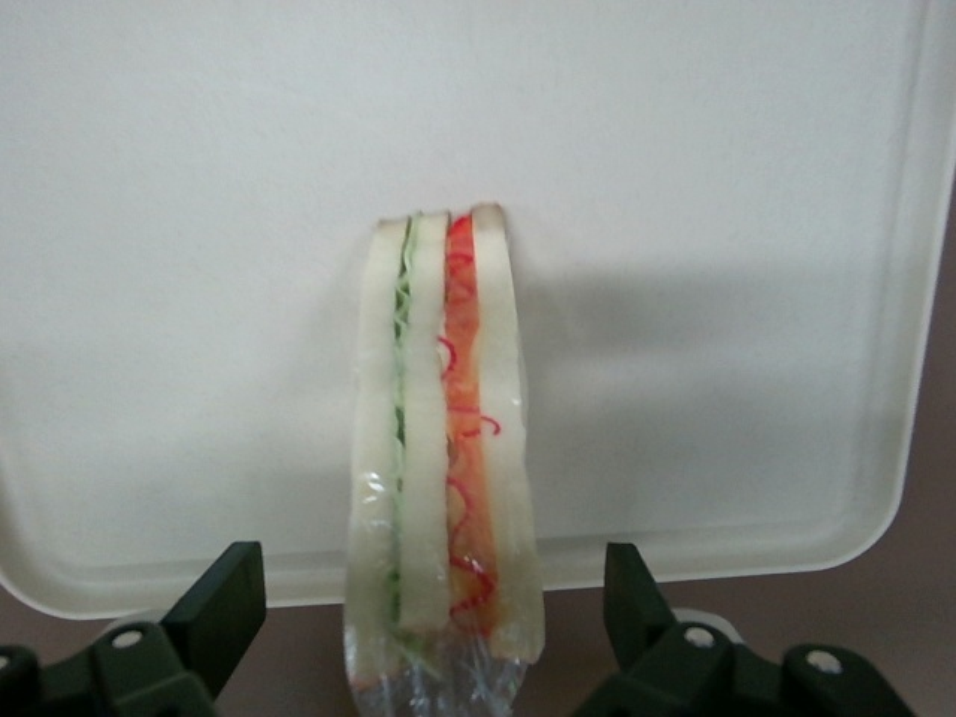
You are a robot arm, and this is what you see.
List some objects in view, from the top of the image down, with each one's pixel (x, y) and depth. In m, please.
- white tray: [726, 220]; 0.218 m
- wrapped sandwich: [442, 614]; 0.142 m

